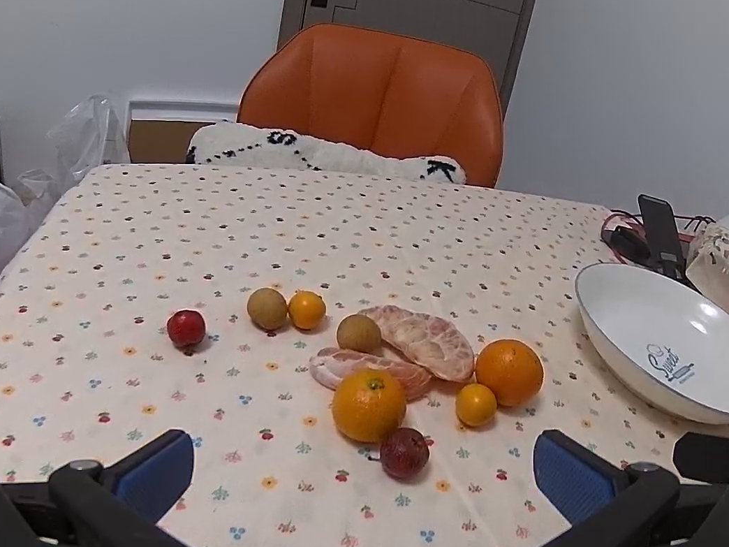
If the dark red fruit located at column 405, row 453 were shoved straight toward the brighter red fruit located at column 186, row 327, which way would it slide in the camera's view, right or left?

Left

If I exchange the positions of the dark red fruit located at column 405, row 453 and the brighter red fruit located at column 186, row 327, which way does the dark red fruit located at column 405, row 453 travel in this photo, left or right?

Left

